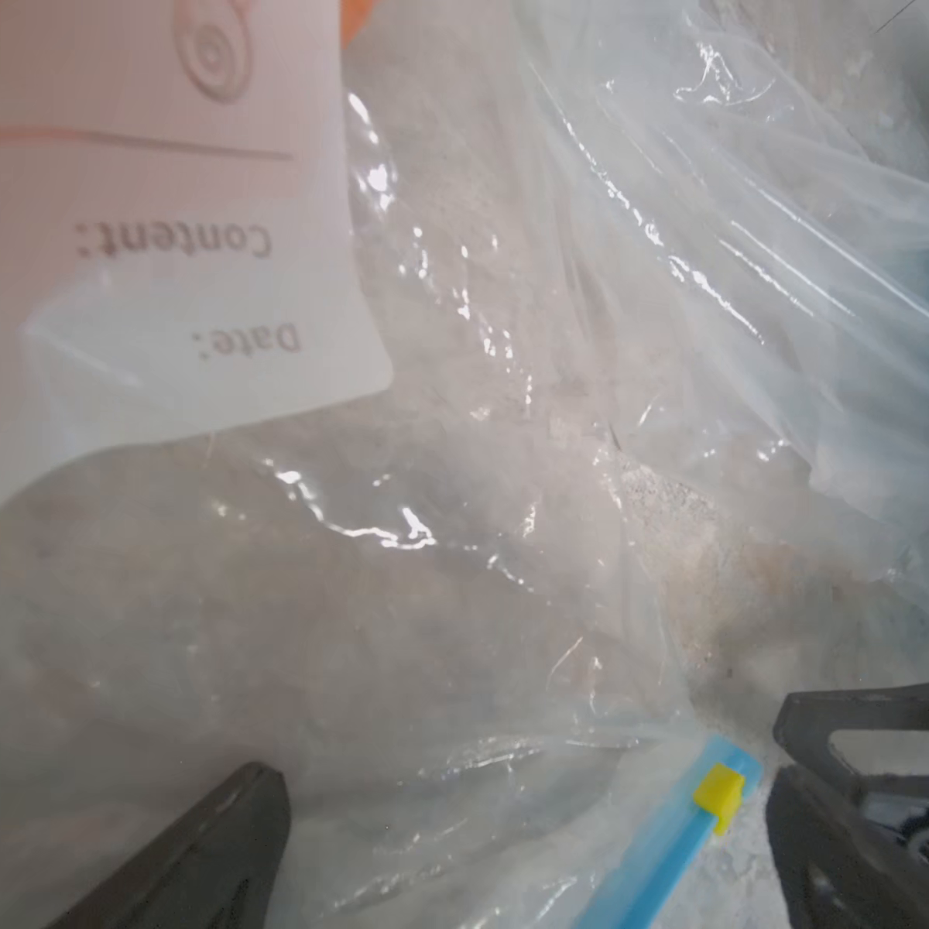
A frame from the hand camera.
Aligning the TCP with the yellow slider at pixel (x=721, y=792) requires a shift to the right.
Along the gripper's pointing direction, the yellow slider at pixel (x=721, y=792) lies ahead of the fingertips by 2.5 centimeters.
